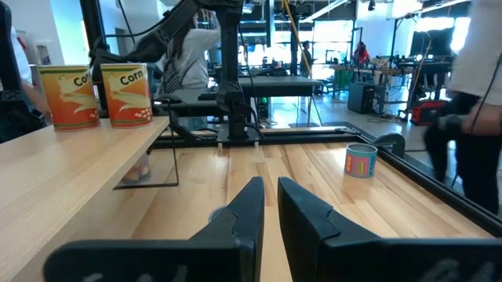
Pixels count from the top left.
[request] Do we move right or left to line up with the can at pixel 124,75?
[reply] left
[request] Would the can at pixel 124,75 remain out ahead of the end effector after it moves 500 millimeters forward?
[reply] no
